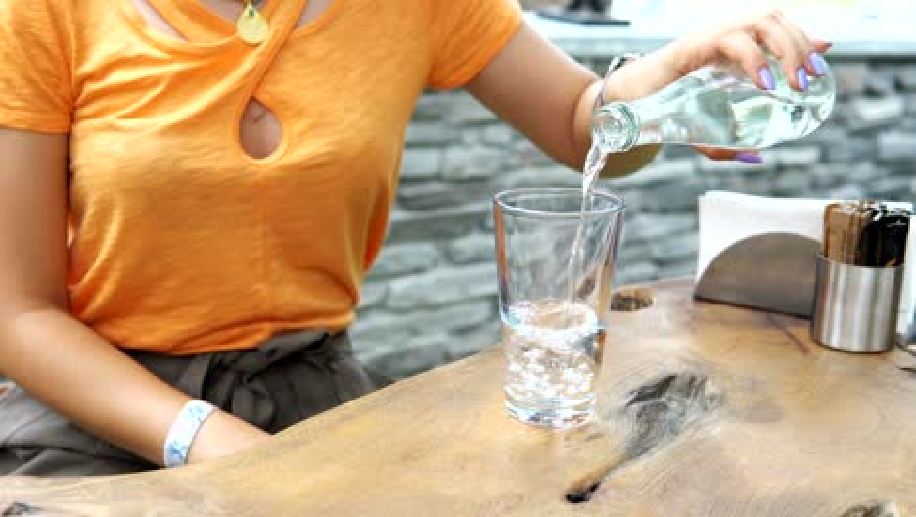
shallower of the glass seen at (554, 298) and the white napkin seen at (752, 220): glass
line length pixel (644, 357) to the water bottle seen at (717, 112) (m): 0.2
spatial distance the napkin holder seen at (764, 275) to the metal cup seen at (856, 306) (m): 0.1
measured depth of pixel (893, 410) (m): 1.1
